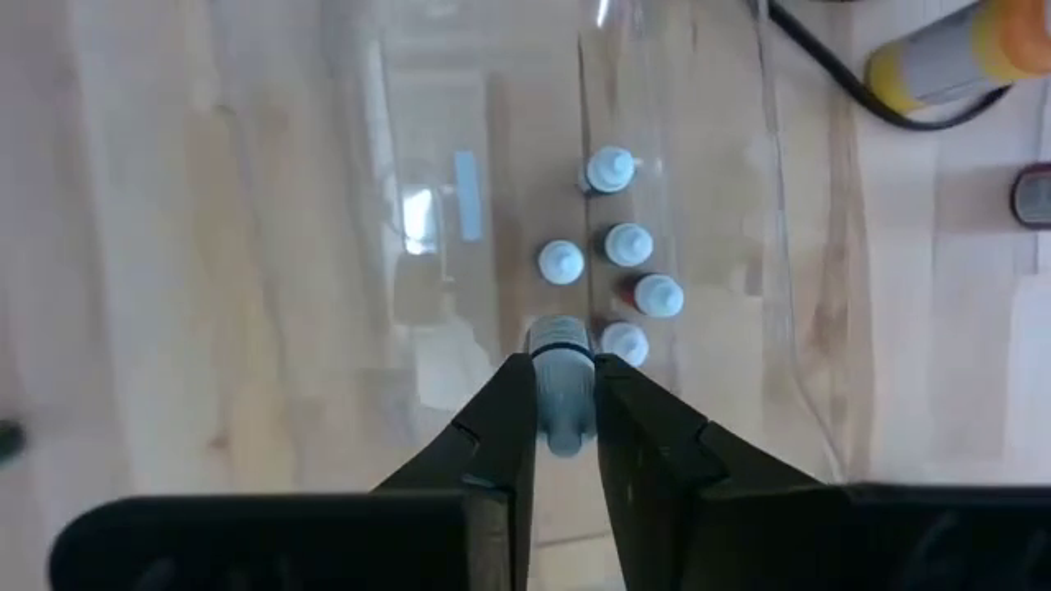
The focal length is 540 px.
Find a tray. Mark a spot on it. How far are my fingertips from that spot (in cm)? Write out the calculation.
Where the fingertips would meet: pixel (574, 387), depth ≈ 10.9 cm
Tray: pixel (411, 196), depth ≈ 24.5 cm
Forward = object depth − fingertip depth = 24.5 − 10.9 = 13.6 cm
Right of the fingertips ≈ -6.2 cm
Down from the fingertips ≈ -6.4 cm
Straight-line distance = √(forward² + right² + down²) = √(13.6² + (-6.2)² + (-6.4)²) = 16.3 cm
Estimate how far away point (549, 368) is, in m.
0.105
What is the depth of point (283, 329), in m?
0.249
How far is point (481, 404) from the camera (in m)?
0.082
